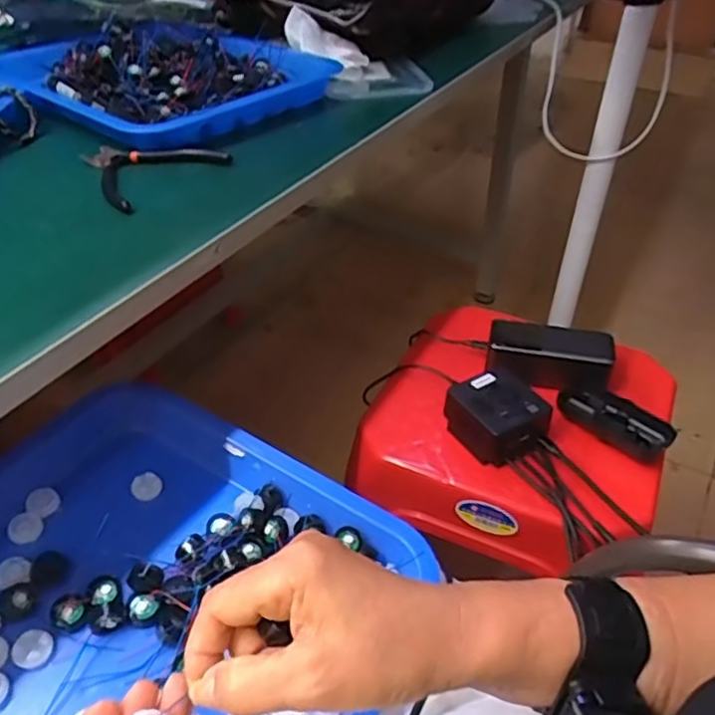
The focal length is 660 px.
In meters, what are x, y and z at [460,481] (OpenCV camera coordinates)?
(0.098, 0.118, 0.622)

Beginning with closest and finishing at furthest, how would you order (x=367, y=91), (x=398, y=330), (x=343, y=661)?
1. (x=343, y=661)
2. (x=367, y=91)
3. (x=398, y=330)

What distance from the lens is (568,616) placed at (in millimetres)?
301

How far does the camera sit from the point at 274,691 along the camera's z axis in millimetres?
264

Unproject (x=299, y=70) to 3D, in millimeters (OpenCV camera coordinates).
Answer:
(-60, -293, 670)

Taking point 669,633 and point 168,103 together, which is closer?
point 669,633

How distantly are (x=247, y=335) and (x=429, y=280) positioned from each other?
468mm

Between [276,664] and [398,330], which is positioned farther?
[398,330]

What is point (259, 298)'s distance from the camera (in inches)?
61.67

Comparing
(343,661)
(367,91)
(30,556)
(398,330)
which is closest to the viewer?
(343,661)

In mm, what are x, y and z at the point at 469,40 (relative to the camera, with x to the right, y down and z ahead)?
(173, -491, 1016)

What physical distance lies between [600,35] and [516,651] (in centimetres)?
180.2

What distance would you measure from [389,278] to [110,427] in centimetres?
118.9

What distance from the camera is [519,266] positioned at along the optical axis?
1.56 metres

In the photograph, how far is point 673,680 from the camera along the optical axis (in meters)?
0.30

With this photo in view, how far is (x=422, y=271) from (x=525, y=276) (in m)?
0.25

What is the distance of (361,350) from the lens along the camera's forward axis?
5.281 ft

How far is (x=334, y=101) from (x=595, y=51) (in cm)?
144.9

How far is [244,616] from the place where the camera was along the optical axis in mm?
285

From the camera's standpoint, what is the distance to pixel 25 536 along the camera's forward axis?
1.448 ft

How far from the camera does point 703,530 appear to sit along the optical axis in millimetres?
1210

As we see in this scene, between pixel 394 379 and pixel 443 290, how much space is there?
3.168 feet

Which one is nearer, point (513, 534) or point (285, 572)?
point (285, 572)
